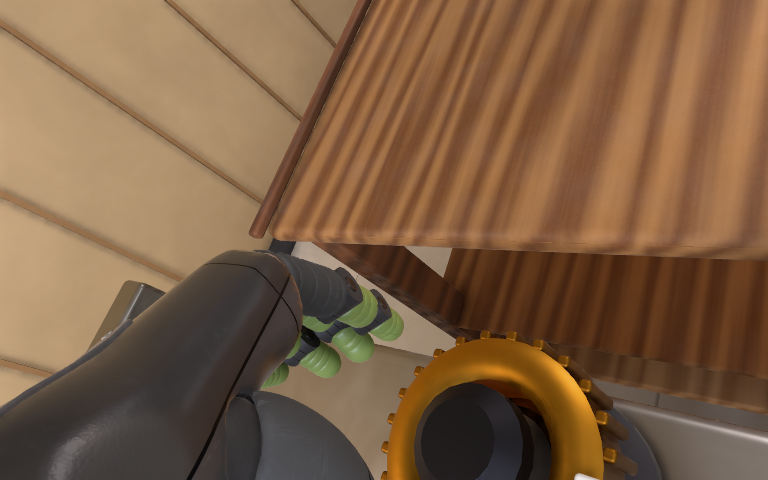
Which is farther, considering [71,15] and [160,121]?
[160,121]

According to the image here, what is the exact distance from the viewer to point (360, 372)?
1.459 feet

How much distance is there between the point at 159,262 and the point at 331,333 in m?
1.71

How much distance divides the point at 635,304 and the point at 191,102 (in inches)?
64.67

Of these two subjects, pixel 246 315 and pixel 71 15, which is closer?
pixel 246 315

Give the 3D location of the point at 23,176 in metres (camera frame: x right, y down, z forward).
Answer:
(-1.047, -0.184, 1.445)

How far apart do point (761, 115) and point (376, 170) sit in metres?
0.36

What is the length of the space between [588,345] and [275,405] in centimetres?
71.1

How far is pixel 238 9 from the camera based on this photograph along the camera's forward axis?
6.387 ft

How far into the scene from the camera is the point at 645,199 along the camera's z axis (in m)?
0.37

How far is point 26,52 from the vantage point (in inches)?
56.80

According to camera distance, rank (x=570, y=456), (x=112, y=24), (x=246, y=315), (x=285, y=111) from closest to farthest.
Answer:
(x=246, y=315), (x=570, y=456), (x=112, y=24), (x=285, y=111)

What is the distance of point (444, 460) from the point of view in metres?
0.21

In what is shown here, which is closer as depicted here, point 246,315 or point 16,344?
point 246,315

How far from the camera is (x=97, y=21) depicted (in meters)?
1.58

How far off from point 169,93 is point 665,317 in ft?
5.53

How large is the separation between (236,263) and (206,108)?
1.91 metres

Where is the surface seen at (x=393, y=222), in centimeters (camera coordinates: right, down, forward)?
(1.0, -1.8, 52.1)

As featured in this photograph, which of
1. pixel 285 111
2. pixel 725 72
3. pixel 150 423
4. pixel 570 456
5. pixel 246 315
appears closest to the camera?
pixel 150 423

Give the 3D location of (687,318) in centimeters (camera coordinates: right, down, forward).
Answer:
(40.3, 10.4, 66.1)

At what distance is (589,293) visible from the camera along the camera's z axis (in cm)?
75.7

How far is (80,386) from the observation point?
0.08 meters

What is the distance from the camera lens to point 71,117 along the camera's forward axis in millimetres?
1531
